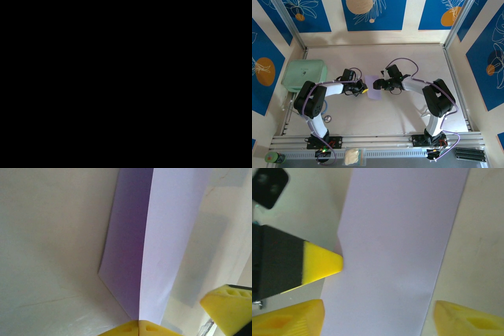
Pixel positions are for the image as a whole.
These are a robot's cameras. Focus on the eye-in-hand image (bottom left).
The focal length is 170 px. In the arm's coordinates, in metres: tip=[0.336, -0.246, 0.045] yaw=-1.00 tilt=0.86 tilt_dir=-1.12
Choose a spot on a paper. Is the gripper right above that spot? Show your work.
Paper: pixel (166, 241)
Going straight down, the gripper lands at: (108, 307)
Gap right in the image ~ 0.057 m
Gap up in the image ~ 0.028 m
Image right, in the arm's axes = (cos(yaw), sin(yaw)) = (cos(-1.00), sin(-1.00)) = (0.540, -0.841)
Image up, in the arm's axes = (-sin(yaw), cos(yaw)) = (0.841, 0.540)
Move = gap right * image right + gap up * image up = 0.057 * (0.540, -0.841) + 0.028 * (0.841, 0.540) = (0.054, -0.033) m
New position = tip + move = (0.336, -0.246) + (0.054, -0.033) = (0.390, -0.279) m
Distance to move = sqrt(0.054**2 + (-0.033)**2) = 0.063 m
Lined up (within 0.02 m)? 0.063 >= 0.02, so no
